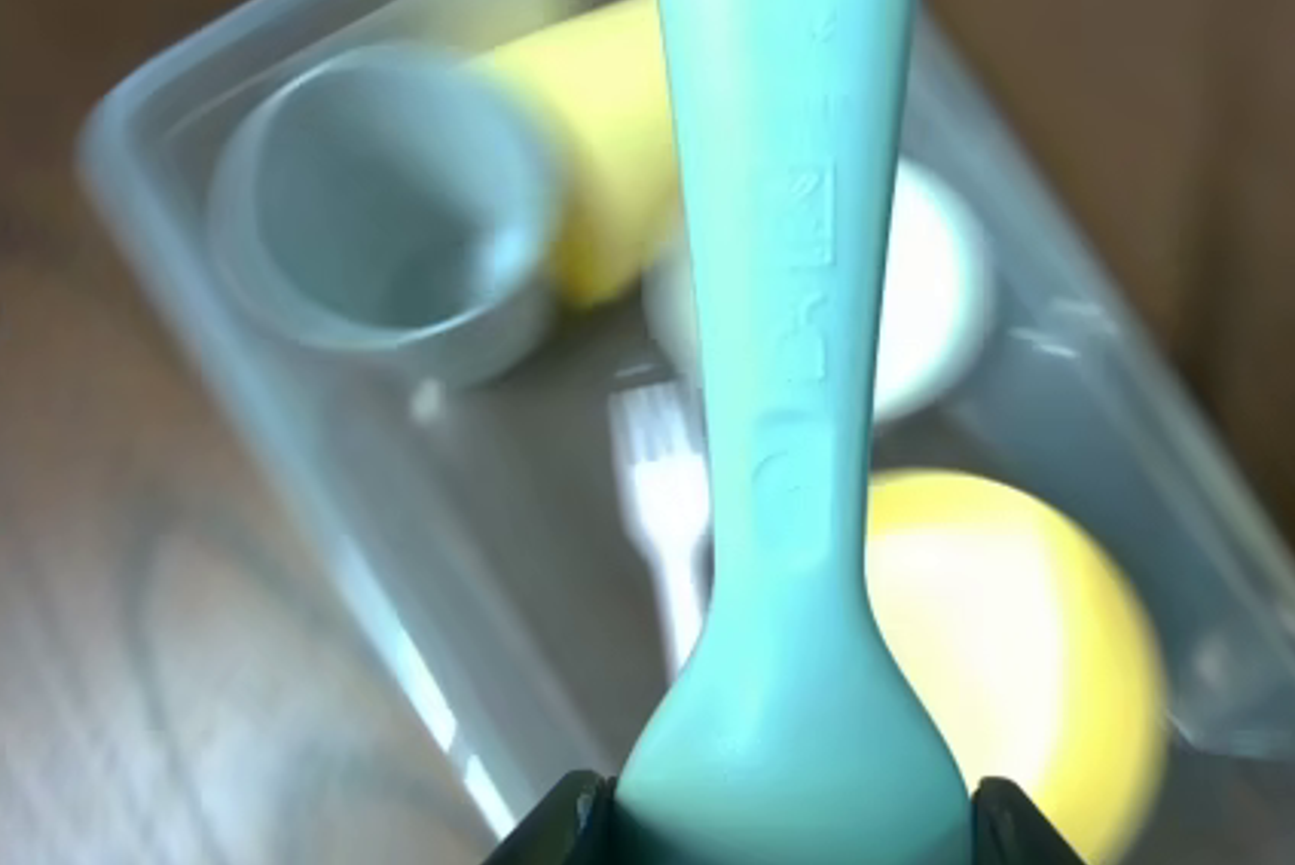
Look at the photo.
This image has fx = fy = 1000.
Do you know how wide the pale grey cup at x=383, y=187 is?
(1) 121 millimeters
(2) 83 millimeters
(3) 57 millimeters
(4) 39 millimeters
2
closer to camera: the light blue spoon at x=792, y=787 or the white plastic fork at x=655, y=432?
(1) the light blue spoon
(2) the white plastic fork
1
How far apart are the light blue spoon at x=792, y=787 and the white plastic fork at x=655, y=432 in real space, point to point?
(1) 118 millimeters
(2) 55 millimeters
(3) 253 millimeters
3
